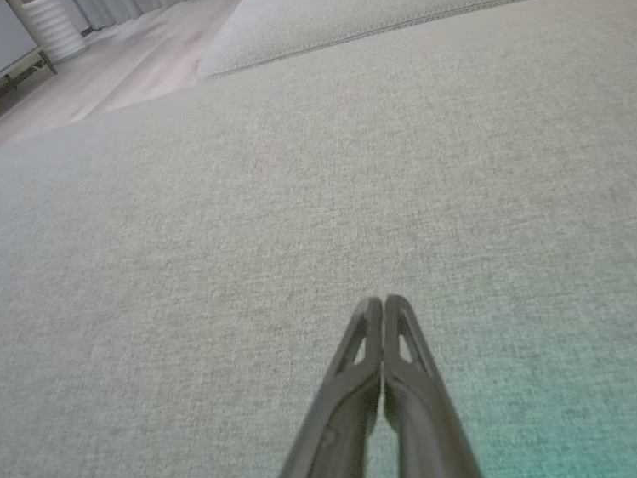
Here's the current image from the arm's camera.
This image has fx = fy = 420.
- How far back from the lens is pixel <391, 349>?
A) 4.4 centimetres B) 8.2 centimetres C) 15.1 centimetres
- B) 8.2 centimetres
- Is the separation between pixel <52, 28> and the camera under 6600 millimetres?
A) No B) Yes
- B) Yes
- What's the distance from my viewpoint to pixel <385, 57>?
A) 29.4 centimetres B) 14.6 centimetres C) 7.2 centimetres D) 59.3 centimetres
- A) 29.4 centimetres
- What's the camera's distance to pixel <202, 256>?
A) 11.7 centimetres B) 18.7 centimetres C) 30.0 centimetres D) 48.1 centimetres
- B) 18.7 centimetres
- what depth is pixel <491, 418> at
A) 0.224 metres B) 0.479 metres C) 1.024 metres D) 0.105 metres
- D) 0.105 metres
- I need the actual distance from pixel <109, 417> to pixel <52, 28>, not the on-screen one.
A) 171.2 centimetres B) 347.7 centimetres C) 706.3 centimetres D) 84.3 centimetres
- B) 347.7 centimetres
